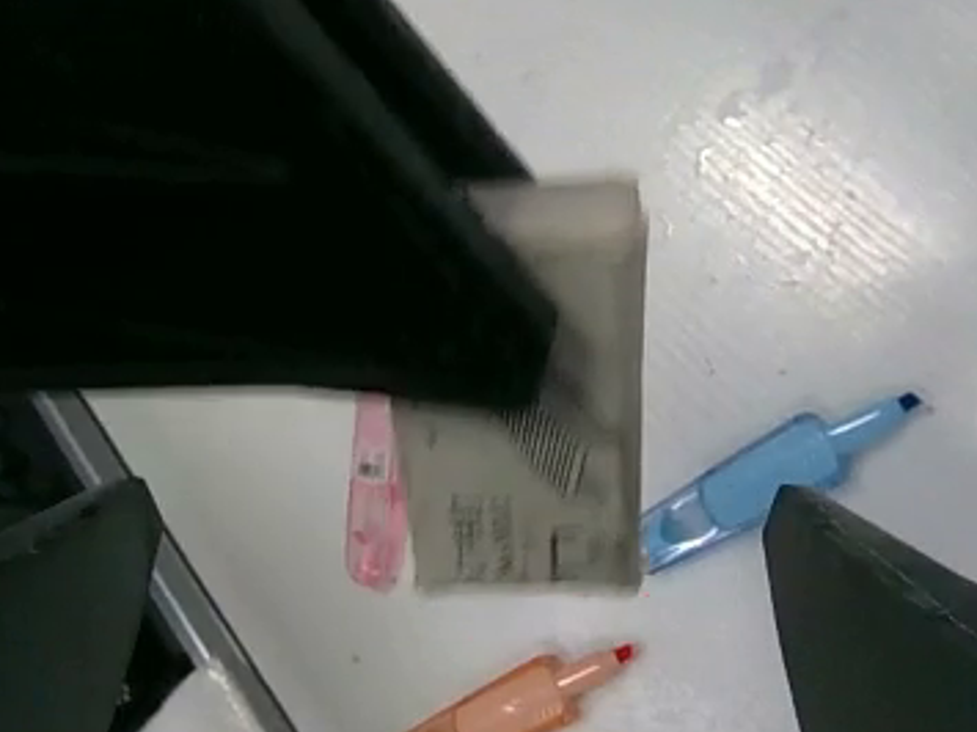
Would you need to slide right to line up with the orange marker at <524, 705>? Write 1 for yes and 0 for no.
1
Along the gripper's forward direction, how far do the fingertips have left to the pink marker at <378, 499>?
165 millimetres
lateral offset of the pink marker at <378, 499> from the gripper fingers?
left: 44 millimetres
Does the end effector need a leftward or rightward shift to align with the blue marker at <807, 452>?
right
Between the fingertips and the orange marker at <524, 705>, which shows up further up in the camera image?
the fingertips
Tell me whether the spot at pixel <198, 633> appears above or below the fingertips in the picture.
below
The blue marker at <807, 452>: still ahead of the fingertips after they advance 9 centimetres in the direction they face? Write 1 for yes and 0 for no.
1
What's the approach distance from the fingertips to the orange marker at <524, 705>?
82 millimetres
